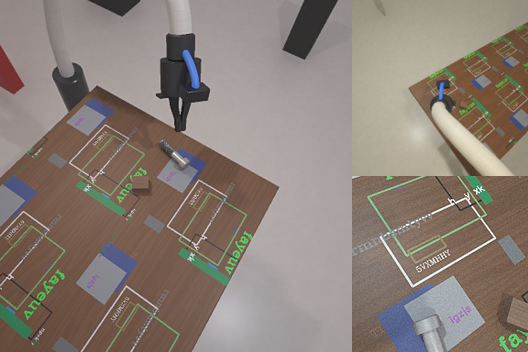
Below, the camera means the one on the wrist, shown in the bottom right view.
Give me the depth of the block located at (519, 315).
around 223 millimeters
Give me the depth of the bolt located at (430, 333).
around 208 millimeters
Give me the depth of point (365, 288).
around 245 millimeters
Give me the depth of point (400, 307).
around 239 millimeters
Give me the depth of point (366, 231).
around 271 millimeters
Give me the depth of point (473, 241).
around 280 millimeters
